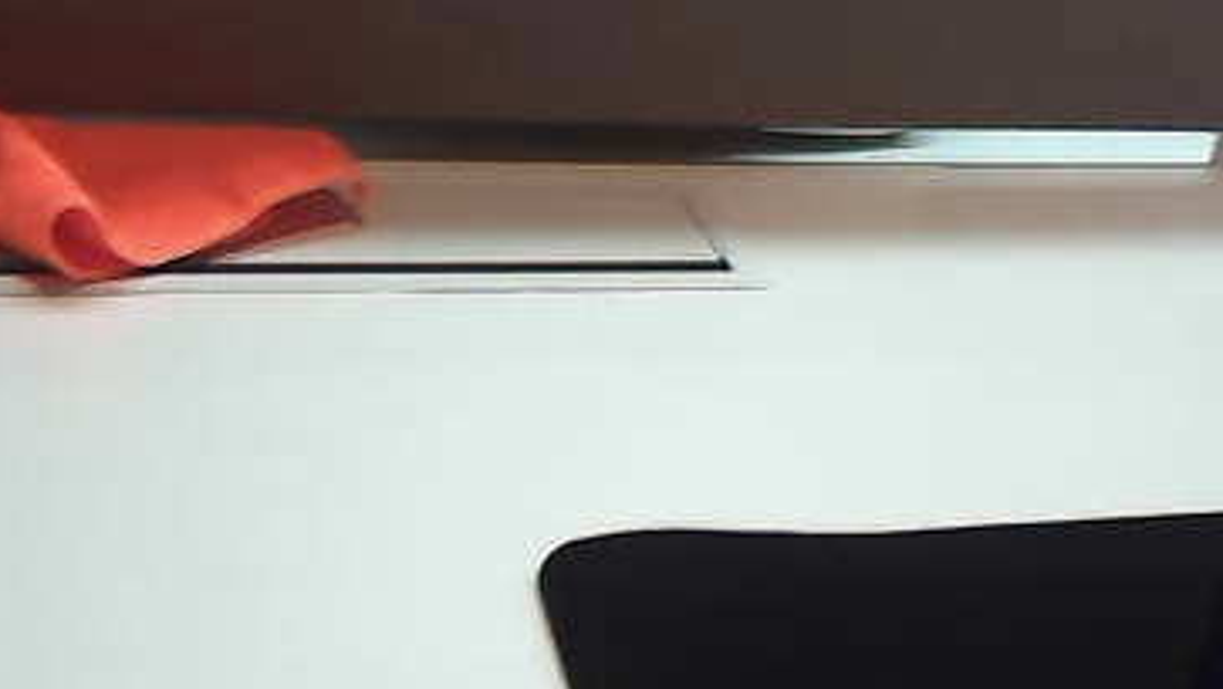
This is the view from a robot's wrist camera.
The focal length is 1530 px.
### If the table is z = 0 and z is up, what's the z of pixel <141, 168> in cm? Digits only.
1.8

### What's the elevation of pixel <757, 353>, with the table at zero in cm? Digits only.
0.0

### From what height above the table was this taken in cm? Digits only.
23.2

